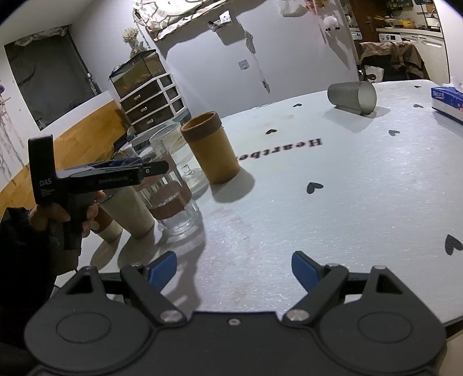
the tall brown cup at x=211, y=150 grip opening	7 centimeters
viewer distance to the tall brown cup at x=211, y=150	36 centimeters
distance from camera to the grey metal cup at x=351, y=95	38 centimeters
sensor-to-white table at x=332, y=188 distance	28 centimeters
